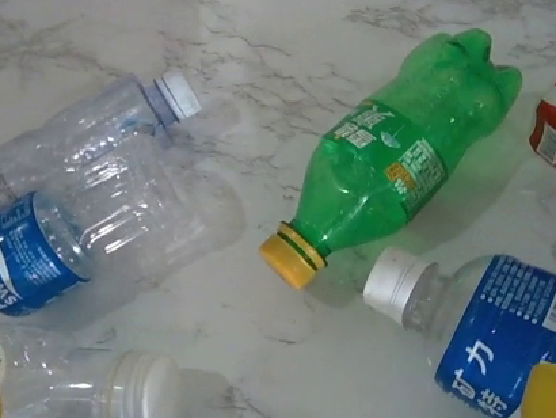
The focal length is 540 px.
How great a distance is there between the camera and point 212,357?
11.29 inches

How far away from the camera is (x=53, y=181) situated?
0.322m

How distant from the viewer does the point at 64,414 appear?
0.246 metres

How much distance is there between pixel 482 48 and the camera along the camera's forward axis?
0.270 metres

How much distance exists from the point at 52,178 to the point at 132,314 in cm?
9.7

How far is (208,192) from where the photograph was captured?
340 millimetres

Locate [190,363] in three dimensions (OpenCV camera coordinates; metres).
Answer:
(-0.047, 0.082, 0.288)

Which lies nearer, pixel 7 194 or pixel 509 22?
pixel 7 194

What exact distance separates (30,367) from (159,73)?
0.237 meters

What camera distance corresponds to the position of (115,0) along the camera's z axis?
469mm

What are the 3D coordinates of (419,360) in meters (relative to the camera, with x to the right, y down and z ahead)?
(0.068, 0.072, 0.261)

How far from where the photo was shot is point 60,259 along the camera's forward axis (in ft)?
0.934

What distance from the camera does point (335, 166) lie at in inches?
10.36

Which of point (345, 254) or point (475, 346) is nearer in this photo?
point (475, 346)

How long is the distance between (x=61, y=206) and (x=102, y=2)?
26.1 cm

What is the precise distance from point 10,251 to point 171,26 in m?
0.236

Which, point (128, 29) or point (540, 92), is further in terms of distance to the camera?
point (128, 29)
